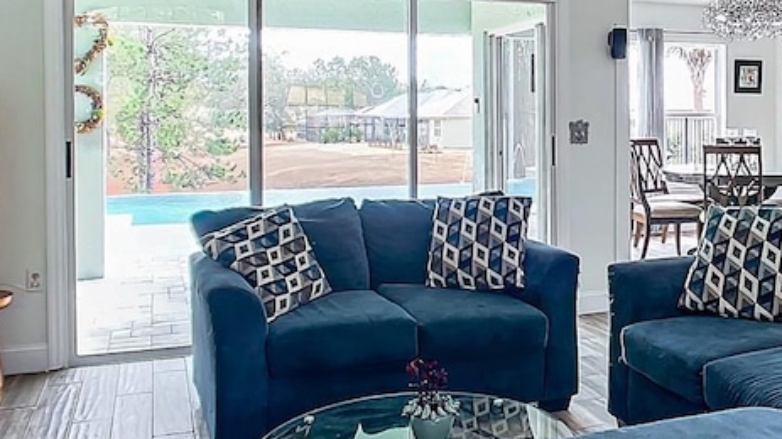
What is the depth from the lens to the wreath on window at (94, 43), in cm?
453.5
